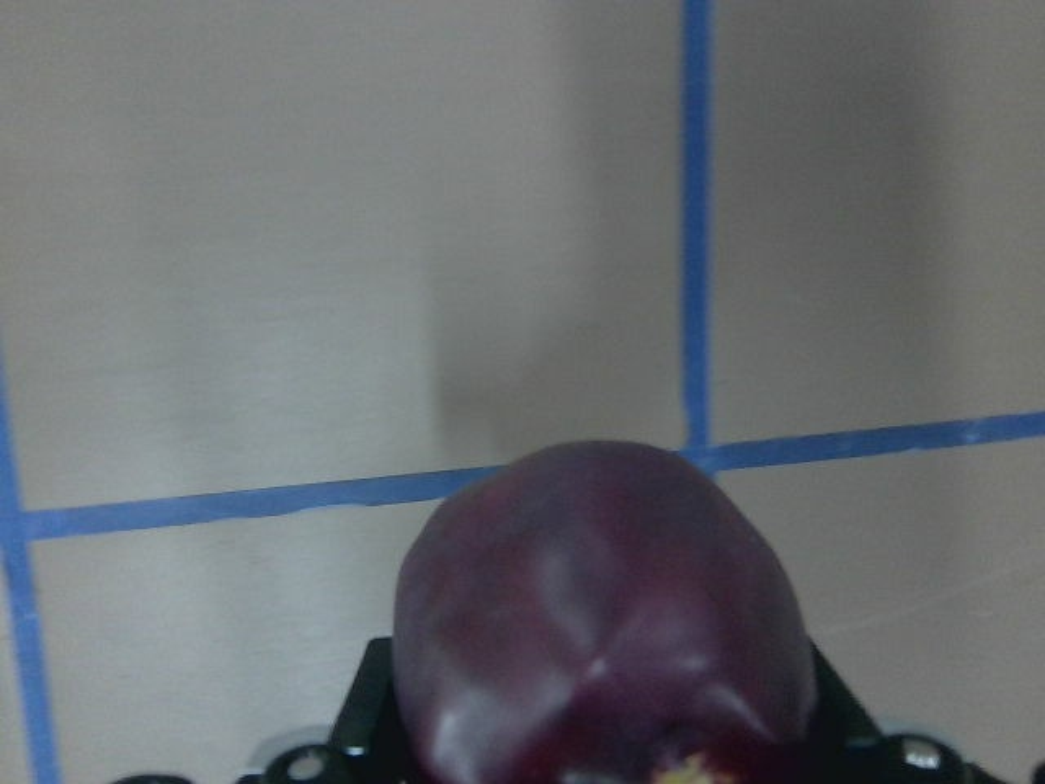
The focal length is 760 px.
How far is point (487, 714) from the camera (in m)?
0.12
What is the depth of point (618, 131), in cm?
25.6
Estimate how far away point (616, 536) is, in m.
0.13
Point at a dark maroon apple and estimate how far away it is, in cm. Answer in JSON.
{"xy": [600, 629], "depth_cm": 12.1}
